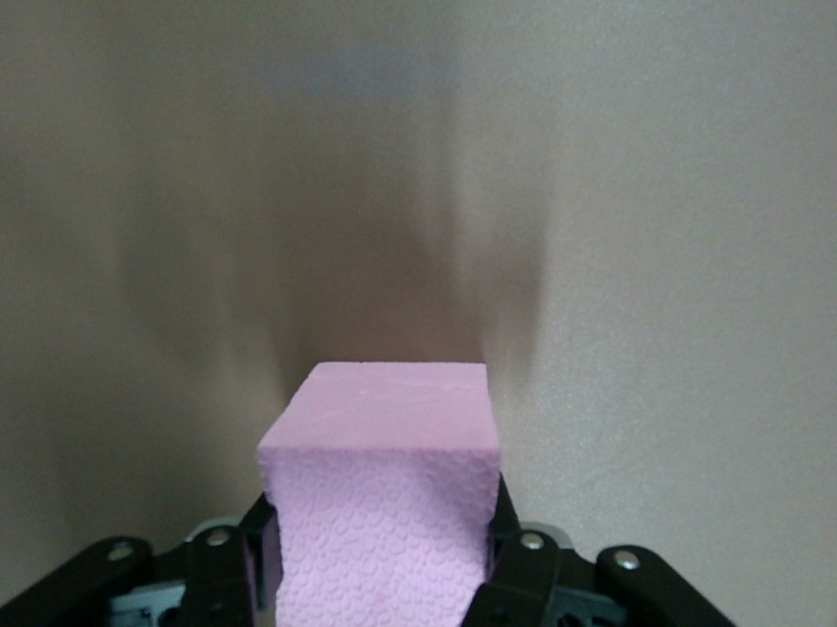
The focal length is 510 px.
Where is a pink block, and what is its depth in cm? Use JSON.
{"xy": [379, 460], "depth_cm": 12.1}
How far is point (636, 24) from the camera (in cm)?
14.6
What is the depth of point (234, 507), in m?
0.200
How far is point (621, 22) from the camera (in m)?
0.146
